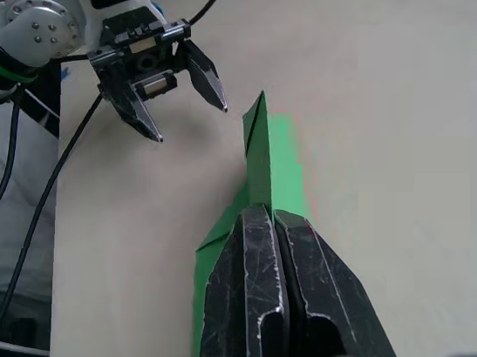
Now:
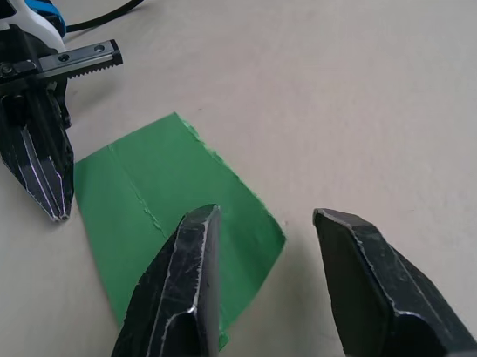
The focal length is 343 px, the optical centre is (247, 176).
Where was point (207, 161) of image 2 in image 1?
moved
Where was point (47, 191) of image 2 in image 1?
moved
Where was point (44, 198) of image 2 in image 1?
moved
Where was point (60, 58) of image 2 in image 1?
moved
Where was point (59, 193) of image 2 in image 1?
moved
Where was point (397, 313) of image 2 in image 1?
on the gripper
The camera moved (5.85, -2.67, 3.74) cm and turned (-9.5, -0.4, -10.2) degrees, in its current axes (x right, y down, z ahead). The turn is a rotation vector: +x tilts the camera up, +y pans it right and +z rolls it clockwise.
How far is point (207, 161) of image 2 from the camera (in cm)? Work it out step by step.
Match in image 1: it moved, so can't triangulate
Depth by eye ≈ 15.2 cm
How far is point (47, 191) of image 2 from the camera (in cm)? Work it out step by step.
Match in image 1: it moved, so can't triangulate
Depth by eye ≈ 15.4 cm
